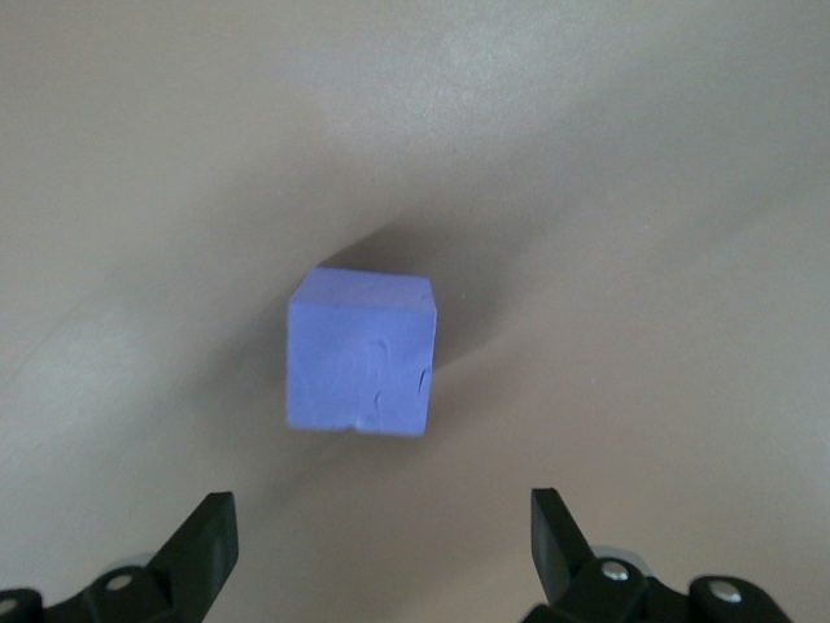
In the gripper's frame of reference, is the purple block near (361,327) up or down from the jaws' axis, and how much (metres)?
0.047 metres up.

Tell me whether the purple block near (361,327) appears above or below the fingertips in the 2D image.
Above.

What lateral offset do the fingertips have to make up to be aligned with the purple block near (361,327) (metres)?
0.013 metres left.

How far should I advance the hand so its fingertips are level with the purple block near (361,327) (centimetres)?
Around 5.8 centimetres.

